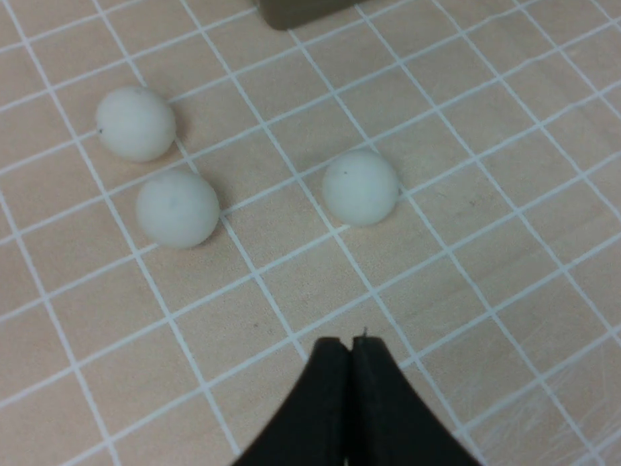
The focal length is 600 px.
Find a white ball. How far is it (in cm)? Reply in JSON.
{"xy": [135, 116], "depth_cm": 30.2}
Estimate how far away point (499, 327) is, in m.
0.31
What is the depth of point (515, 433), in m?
0.29
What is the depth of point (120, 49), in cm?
36.3
